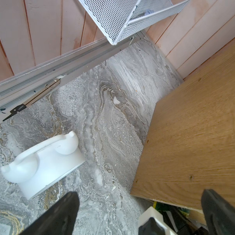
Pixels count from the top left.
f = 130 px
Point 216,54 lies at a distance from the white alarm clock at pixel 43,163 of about twenty-two inches.
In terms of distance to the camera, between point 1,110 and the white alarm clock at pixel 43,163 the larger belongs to point 1,110.
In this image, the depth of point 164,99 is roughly fourteen inches.
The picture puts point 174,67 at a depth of twenty-one inches.
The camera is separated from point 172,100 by thirteen inches.
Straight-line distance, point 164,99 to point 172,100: two inches.
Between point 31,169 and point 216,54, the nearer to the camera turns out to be point 31,169.
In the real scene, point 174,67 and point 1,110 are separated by twenty-two inches, point to point.
